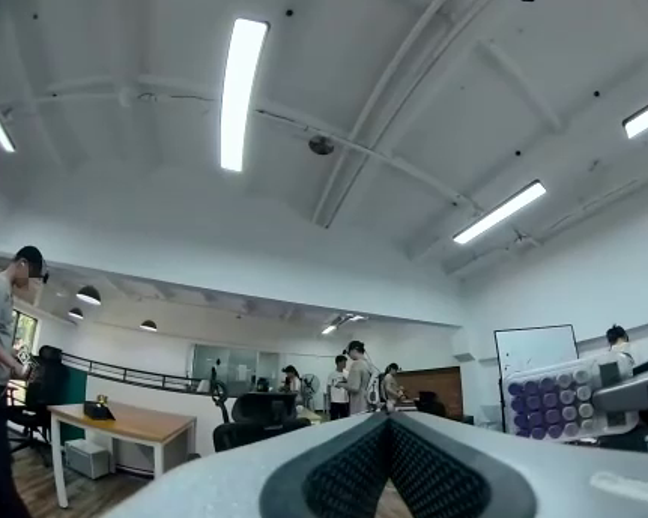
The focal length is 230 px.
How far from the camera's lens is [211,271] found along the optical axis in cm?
263.7

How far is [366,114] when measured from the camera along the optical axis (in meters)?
1.958

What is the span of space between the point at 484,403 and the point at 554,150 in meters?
3.682

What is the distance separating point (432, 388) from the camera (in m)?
3.741

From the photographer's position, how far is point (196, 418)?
5.961 feet

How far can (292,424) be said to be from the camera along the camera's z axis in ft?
3.057

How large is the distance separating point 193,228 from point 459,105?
313.7cm

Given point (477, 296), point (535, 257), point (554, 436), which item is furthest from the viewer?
point (477, 296)

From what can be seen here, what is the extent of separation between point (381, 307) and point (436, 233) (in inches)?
55.00

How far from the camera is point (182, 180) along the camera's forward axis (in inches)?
118.41

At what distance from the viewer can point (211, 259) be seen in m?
2.700

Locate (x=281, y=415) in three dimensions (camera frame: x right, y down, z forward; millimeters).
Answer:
(-226, 697, 900)

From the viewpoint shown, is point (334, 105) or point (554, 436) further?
point (334, 105)

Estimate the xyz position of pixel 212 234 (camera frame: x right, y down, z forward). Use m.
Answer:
(-1.372, -0.321, 2.833)

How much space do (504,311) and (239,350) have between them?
18.482ft

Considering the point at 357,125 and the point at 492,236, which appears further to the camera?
the point at 492,236

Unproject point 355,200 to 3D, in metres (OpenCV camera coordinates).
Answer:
(0.376, -0.741, 2.854)

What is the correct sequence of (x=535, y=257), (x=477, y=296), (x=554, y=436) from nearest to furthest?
(x=554, y=436) < (x=535, y=257) < (x=477, y=296)

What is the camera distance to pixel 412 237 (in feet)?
11.480

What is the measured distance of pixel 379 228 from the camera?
344.9 cm

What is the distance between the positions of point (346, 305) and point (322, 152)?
73.97 inches

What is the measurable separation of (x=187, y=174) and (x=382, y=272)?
10.079ft

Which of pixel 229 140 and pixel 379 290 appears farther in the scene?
pixel 379 290
